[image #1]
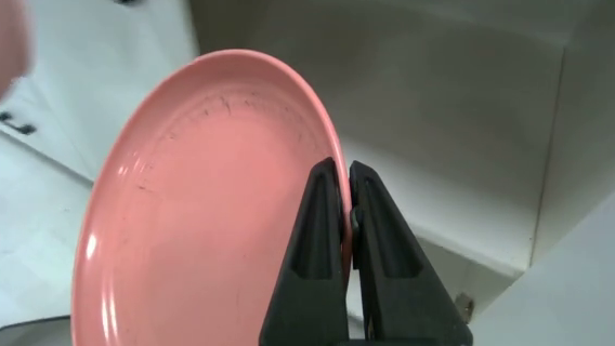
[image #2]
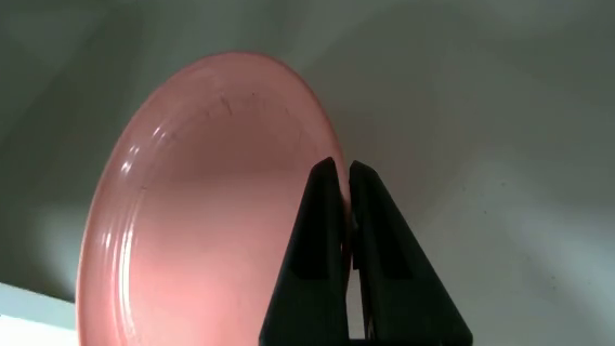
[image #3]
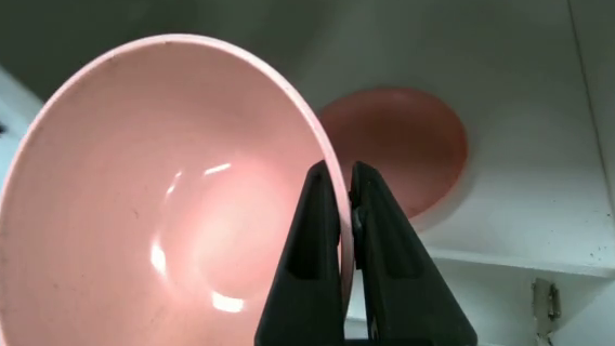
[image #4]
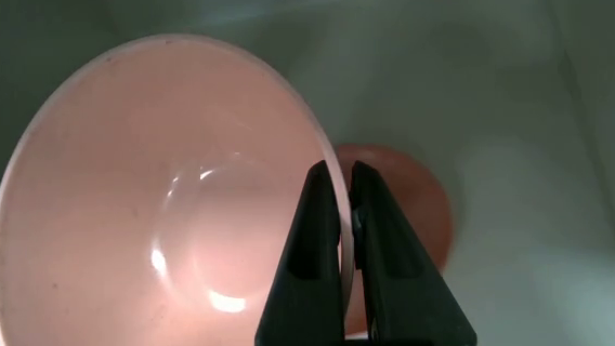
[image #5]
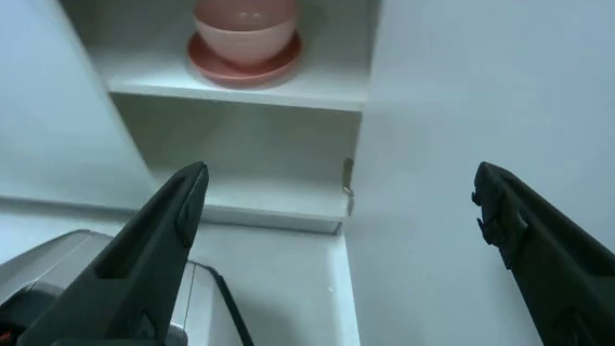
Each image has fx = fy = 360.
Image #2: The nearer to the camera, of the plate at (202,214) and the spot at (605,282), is the spot at (605,282).
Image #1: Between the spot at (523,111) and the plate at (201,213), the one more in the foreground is the plate at (201,213).
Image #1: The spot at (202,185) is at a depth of 0.165 m.
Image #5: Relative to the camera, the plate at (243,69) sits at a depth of 0.479 m.
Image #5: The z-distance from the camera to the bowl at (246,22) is 0.527 m.
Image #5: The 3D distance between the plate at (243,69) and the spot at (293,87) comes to 0.070 m.
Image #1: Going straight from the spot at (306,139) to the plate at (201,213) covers 0.064 m.
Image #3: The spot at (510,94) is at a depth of 0.321 m.
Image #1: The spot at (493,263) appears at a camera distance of 0.326 m.
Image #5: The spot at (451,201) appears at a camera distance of 0.236 m.
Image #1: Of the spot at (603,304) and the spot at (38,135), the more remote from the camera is the spot at (38,135).
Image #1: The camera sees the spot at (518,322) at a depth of 0.327 m.
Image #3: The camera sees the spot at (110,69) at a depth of 0.123 m.
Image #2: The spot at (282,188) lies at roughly 0.148 m from the camera.
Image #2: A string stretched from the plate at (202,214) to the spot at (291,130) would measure 0.062 m.
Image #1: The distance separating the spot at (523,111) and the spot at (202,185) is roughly 0.449 m.
